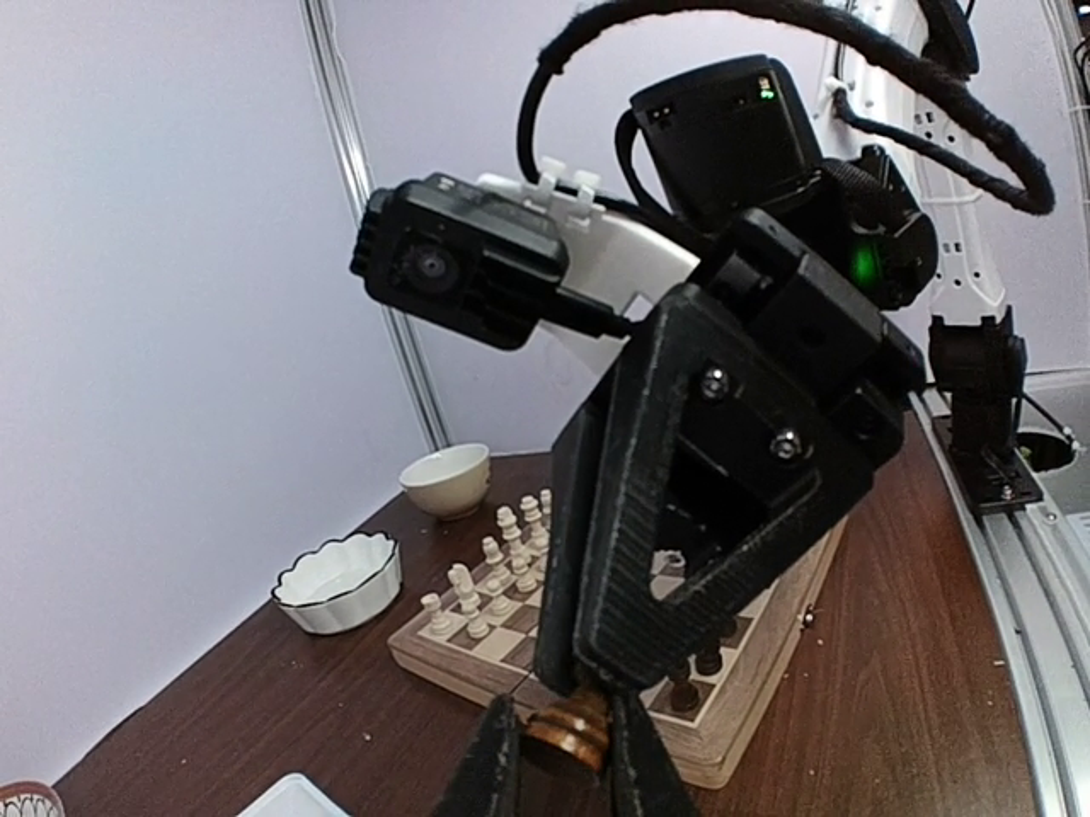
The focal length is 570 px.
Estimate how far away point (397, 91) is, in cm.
76.4
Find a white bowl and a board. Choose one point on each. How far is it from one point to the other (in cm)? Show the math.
White bowl: at (445, 484), depth: about 63.9 cm
Board: at (705, 739), depth: about 26.3 cm
Gap across the image: about 22.8 cm
Depth gap = 63.9 - 26.3 = 37.6 cm
Total distance = sqrt(gap across the image^2 + depth gap^2) = sqrt(22.8^2 + 37.6^2) = 44.0 cm
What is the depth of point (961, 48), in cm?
27.1
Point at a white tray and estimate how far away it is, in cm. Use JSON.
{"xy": [293, 787], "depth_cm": 26.9}
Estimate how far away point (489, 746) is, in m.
0.074
